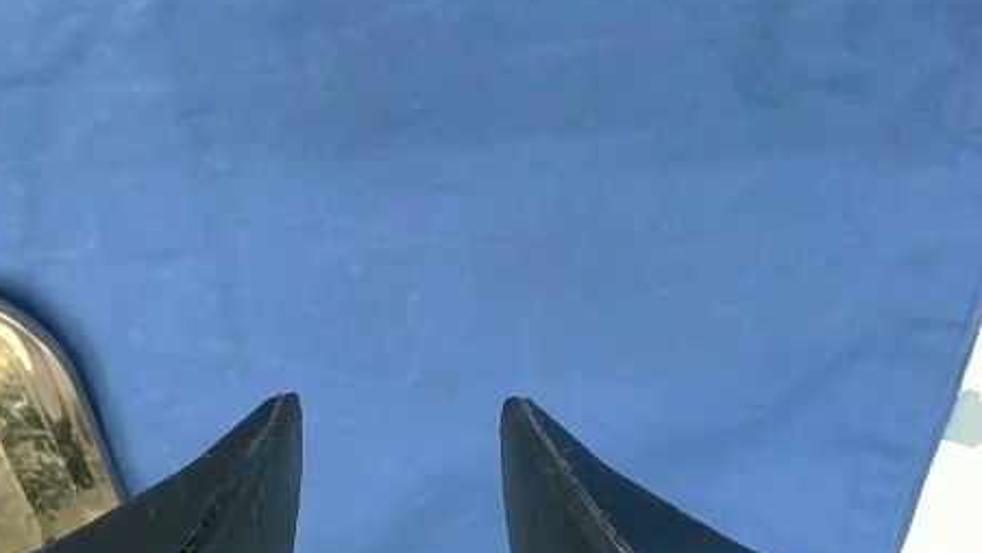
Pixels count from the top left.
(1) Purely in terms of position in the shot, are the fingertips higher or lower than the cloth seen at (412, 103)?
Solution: lower
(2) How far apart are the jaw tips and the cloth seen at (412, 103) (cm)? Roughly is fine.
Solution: 7 cm
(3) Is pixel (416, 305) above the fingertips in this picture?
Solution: yes
